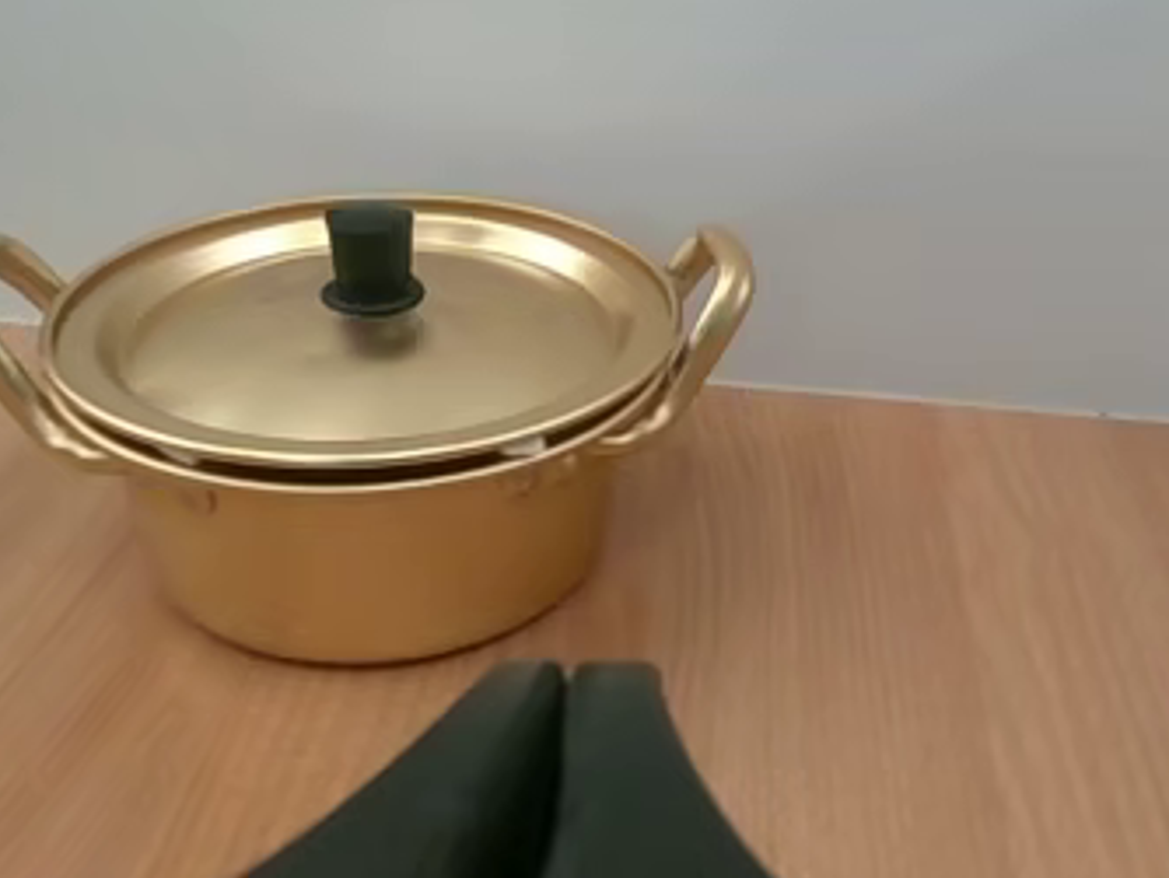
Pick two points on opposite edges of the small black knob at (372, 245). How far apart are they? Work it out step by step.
True span ≈ 2.9 cm
Opposite edges: (372, 204), (372, 316)
Span in pixels = 316 − 204 = 112 px
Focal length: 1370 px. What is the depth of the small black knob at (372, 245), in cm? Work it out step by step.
Distance from the camera = focal length × true span ÷ span in pixels = 1370 × 2.9 ÷ 112 = 35.5 cm
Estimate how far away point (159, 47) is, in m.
0.46
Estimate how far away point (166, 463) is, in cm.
30.5
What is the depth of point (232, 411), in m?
0.32
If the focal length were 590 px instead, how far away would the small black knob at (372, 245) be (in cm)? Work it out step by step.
Distance from the camera = focal length × true span ÷ span in pixels = 590 × 2.9 ÷ 112 = 15.3 cm
